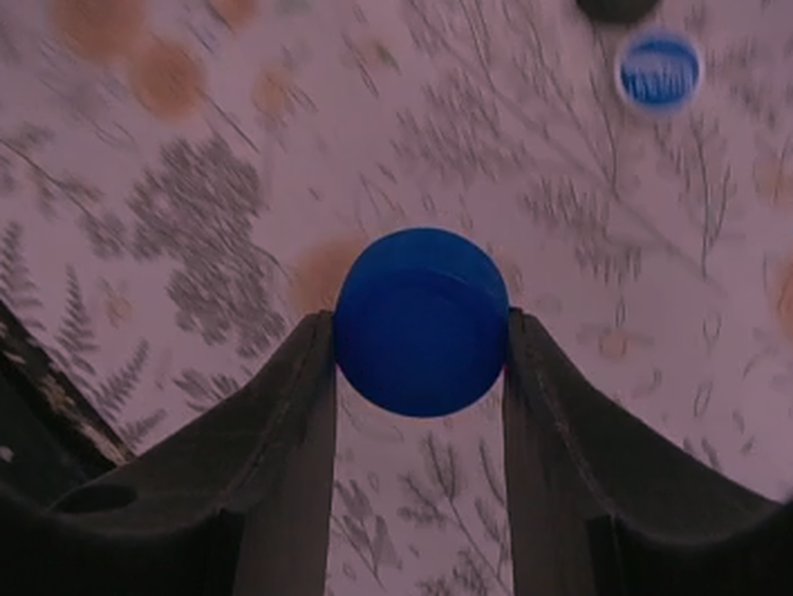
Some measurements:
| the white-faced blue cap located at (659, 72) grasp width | 2.7 cm. |
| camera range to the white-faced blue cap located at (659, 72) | 27.9 cm. |
